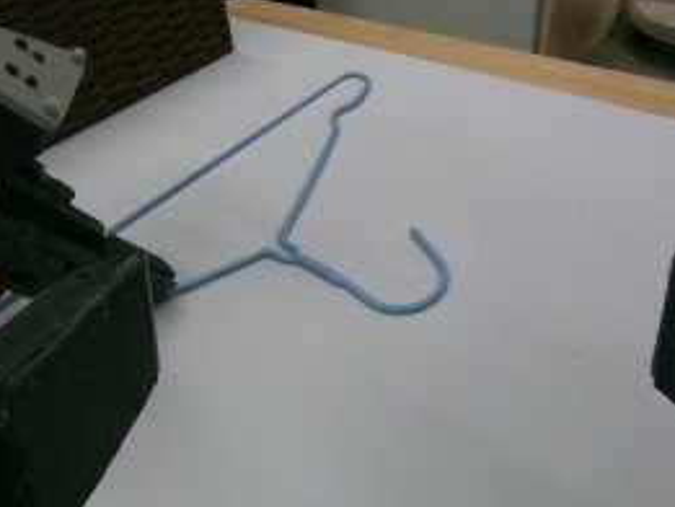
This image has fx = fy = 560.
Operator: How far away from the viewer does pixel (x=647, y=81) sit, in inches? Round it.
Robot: Approximately 17 in.
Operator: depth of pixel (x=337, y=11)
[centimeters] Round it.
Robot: Its depth is about 171 cm.
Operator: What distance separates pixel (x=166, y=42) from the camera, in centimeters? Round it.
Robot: Roughly 48 cm.
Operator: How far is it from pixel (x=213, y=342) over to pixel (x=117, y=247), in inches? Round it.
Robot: Around 3 in.
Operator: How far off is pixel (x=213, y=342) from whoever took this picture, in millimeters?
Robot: 275 mm or so.
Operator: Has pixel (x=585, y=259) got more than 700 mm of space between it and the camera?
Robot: no
